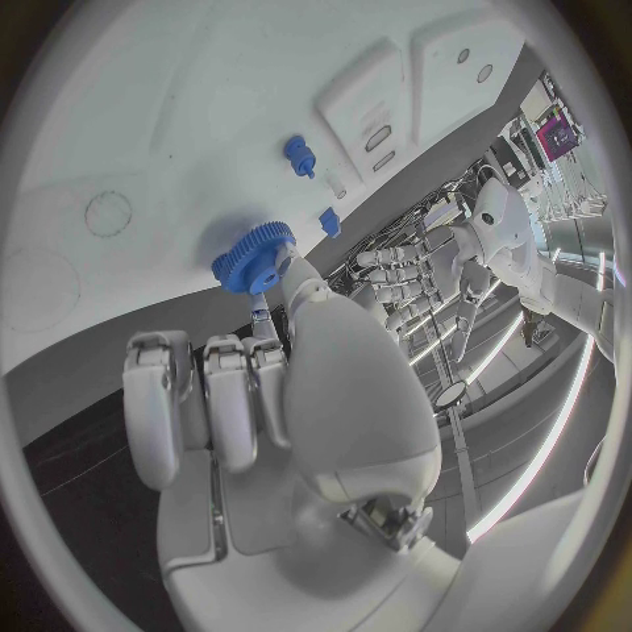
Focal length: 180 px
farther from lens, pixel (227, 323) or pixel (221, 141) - Pixel (227, 323)
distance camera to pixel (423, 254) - 21.6 centimetres
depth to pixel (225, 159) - 7.0 centimetres
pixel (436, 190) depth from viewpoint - 39.9 centimetres
